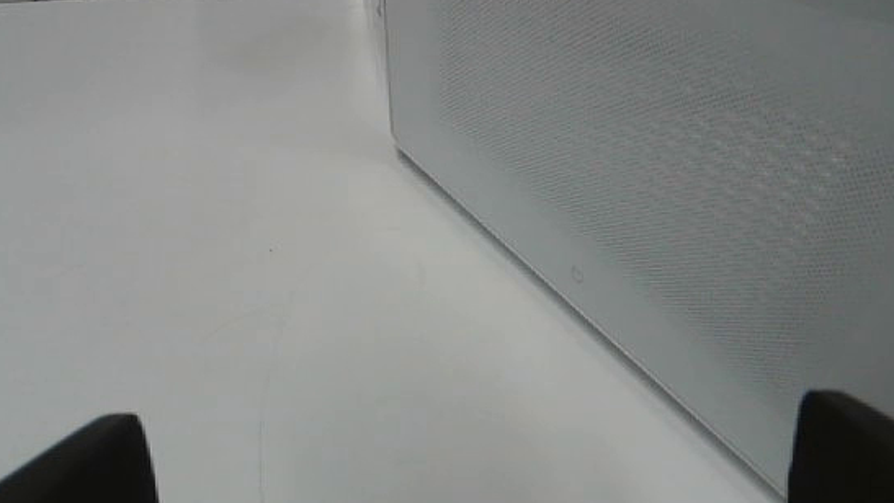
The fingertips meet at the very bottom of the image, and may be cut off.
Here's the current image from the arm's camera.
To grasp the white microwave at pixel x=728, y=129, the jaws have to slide right.
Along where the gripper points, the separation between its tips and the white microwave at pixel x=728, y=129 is 0.183 metres.
